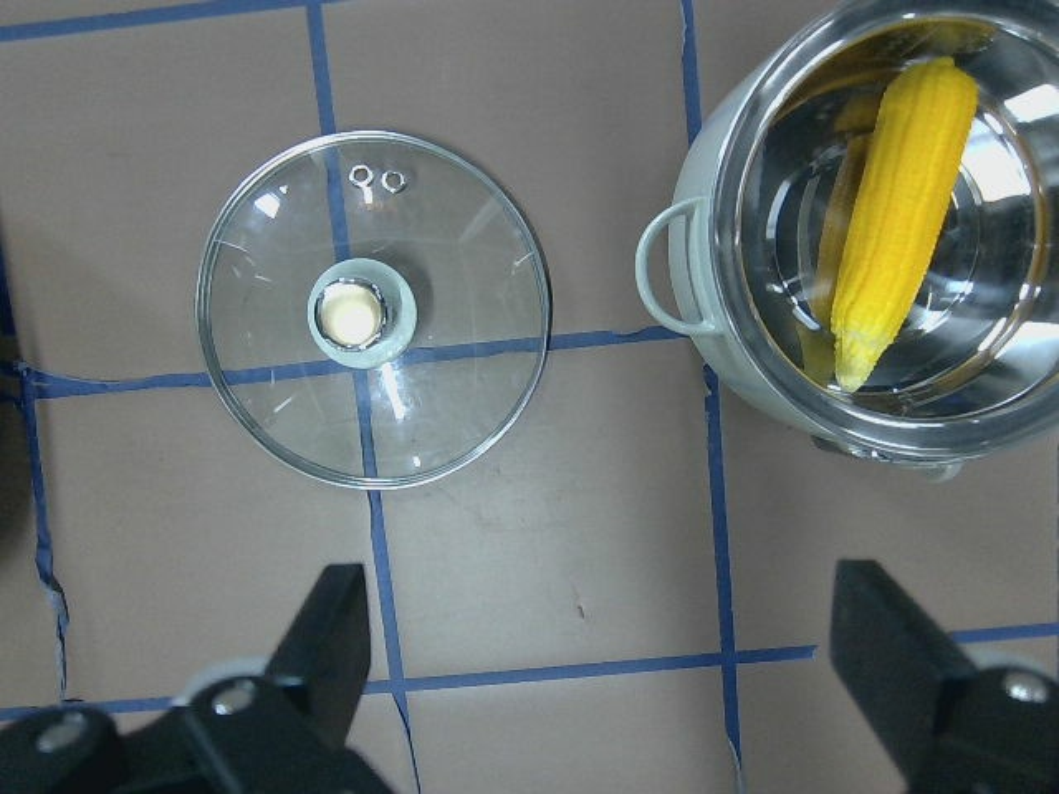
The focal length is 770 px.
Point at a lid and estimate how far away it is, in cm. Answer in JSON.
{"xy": [373, 305], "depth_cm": 45.8}
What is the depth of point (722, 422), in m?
0.531
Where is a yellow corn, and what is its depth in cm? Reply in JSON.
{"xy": [929, 106], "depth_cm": 41.0}
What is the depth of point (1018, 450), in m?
0.530
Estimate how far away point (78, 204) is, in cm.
51.7
